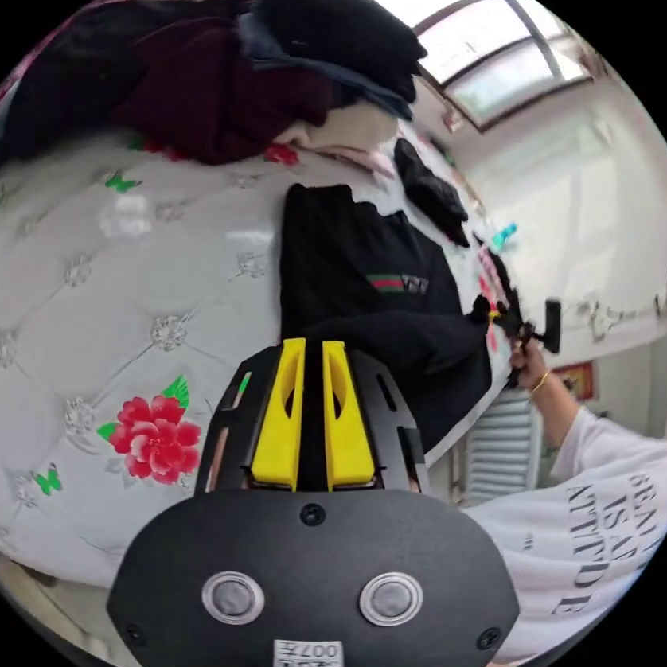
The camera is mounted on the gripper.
- i need the depth for the black long sleeve @ <355, 263>
Give it in cm.
= 34.9
- If I'm looking through this camera, how far away is pixel <291, 286>? Give it in cm.
= 27.4
- From this vantage point, how far off is the striped chest emblem @ <397, 282>? Give it in cm.
= 42.7
- the camera and the folded black garment @ <431, 191> more than 30 cm apart?
= yes
- Can you tell how far pixel <356, 156> is from the camera? Give it in cm.
= 46.2
- Give the depth of pixel <199, 270> relative to the camera. Give it in cm.
= 22.9
